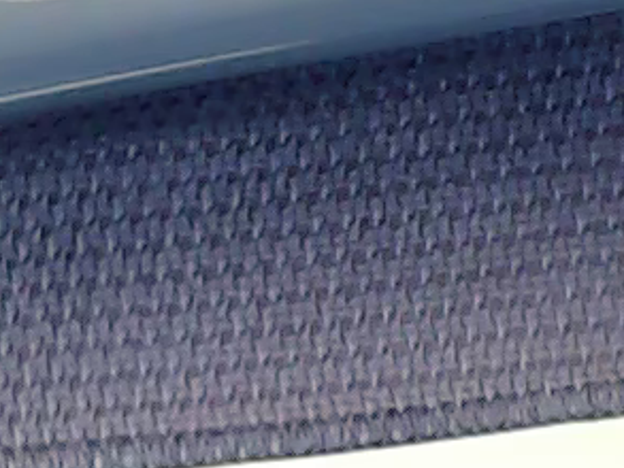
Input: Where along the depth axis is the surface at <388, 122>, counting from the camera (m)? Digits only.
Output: 0.27
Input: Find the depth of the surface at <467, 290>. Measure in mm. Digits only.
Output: 268
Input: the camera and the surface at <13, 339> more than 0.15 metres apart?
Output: Yes.
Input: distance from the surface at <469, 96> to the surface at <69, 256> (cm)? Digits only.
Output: 8
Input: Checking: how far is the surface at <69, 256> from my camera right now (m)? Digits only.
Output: 0.28
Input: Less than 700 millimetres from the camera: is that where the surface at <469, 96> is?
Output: Yes.
